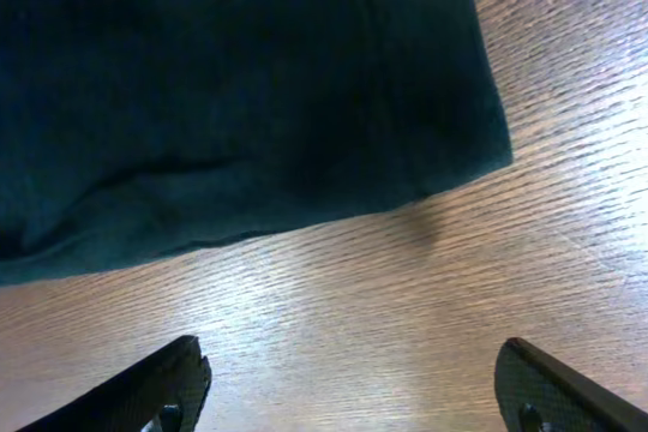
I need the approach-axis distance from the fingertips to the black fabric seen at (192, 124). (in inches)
1.5 in
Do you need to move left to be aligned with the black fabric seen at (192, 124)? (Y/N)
Y
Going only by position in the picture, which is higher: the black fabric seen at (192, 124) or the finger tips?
the black fabric seen at (192, 124)
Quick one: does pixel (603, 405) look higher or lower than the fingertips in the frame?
lower
